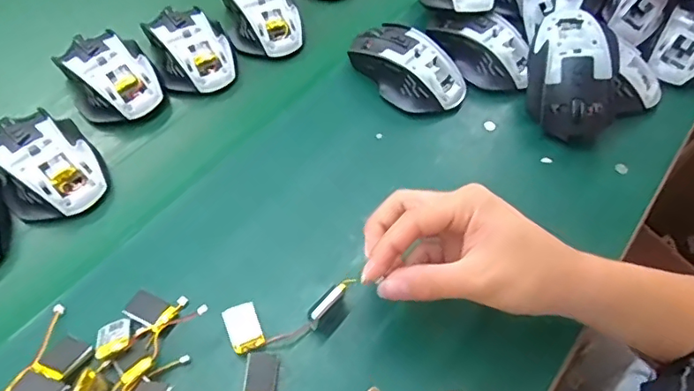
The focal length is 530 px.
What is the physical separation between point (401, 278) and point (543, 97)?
0.238m

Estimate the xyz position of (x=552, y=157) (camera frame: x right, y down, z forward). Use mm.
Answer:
(178, -33, 453)

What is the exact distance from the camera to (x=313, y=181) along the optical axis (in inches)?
17.24

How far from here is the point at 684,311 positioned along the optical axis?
0.321 metres

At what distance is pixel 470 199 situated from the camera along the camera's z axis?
0.323 meters

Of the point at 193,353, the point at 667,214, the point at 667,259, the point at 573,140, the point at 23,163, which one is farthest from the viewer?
the point at 667,214

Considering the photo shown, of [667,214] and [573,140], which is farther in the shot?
[667,214]

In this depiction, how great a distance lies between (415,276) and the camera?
31.5 cm

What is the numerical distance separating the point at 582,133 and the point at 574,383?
24.4 centimetres

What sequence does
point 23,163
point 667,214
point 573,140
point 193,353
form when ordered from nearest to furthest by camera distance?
point 193,353, point 23,163, point 573,140, point 667,214

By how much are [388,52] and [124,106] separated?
0.774ft

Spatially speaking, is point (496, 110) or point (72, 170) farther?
point (496, 110)

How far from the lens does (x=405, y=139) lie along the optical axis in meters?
0.463

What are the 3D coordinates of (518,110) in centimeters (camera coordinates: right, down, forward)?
(15.7, -7.7, 47.8)

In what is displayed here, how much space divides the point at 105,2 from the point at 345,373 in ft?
2.287

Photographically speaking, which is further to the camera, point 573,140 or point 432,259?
point 573,140

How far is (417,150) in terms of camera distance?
0.459m

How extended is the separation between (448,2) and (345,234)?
0.253 metres

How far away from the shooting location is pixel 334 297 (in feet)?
1.166

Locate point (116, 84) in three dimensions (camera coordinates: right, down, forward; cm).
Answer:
(-20.0, -9.7, 47.0)

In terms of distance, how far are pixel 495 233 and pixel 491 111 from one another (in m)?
0.209

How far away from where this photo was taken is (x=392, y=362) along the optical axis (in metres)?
0.369

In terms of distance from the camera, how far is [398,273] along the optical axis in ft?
1.042
